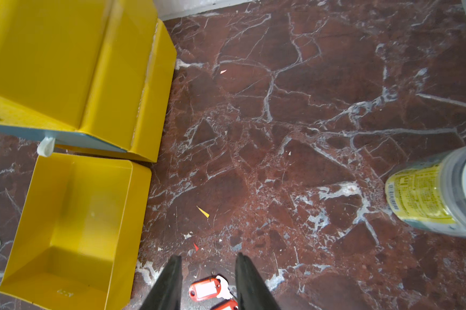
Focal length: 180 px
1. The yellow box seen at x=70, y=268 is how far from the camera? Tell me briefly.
Around 31.3 centimetres.
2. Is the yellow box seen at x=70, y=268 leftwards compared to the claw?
Yes
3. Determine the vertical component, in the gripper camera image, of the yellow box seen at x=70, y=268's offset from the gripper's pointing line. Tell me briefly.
Looks like 20.9 centimetres down.
